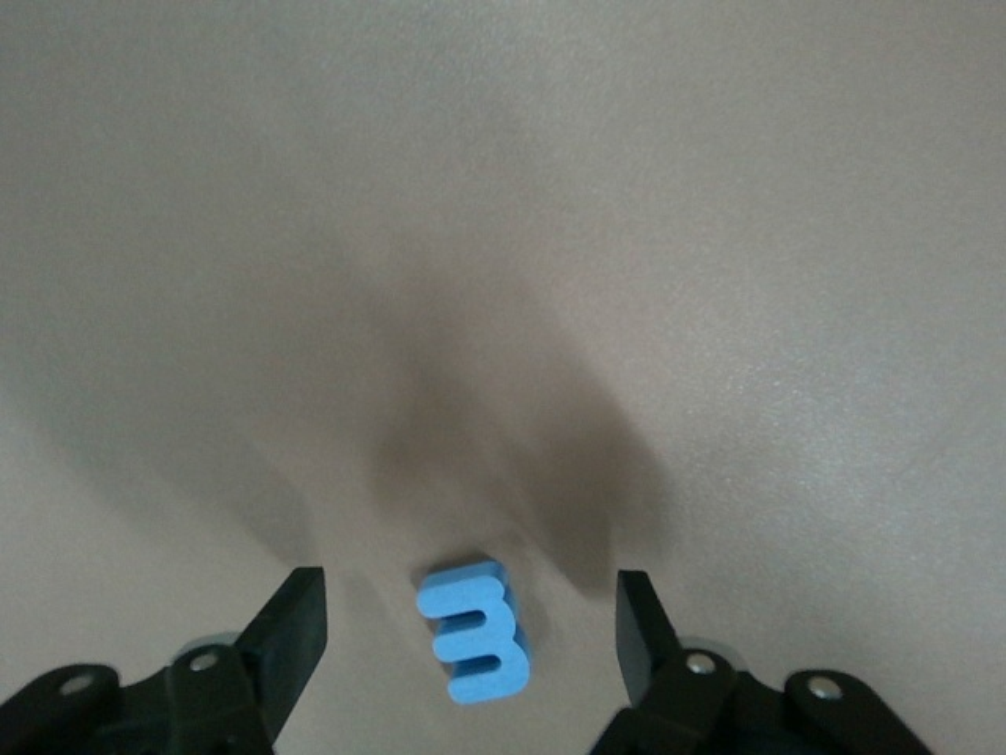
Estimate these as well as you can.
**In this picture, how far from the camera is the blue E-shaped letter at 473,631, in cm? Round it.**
16 cm

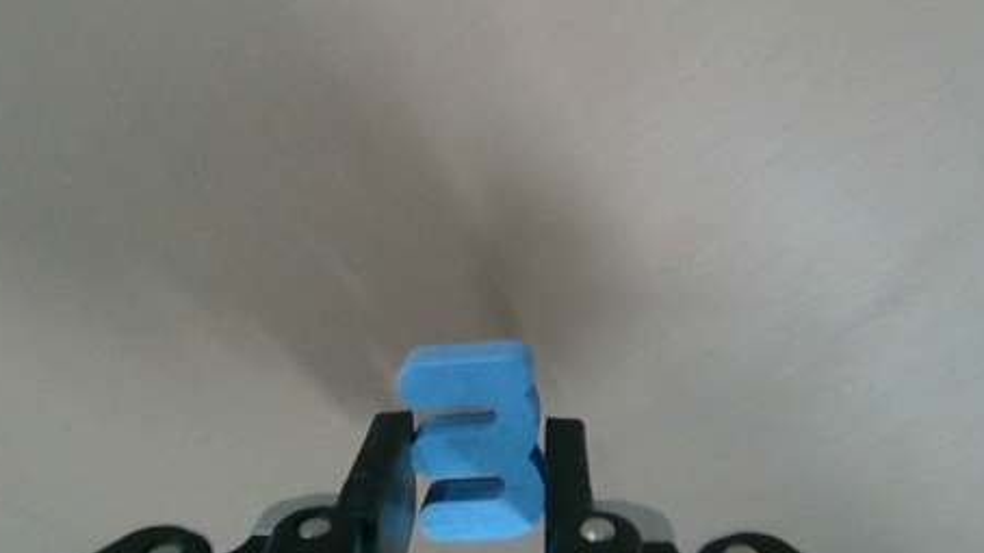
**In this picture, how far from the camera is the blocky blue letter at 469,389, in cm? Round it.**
14 cm

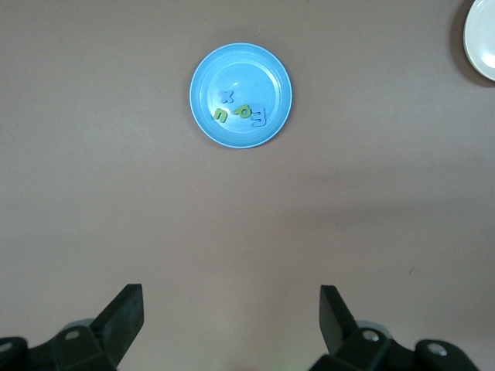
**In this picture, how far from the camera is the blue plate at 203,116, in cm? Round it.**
60 cm

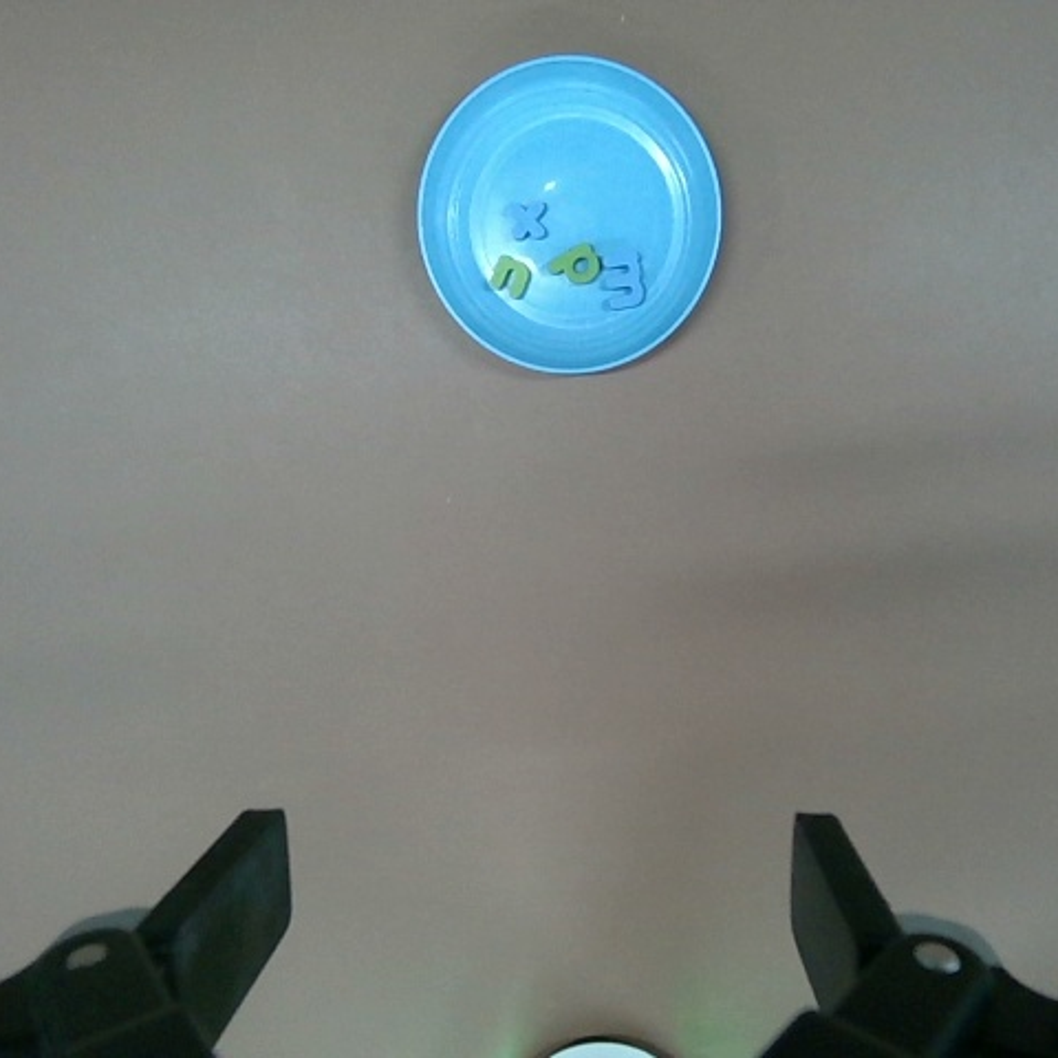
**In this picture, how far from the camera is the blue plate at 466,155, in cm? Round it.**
56 cm

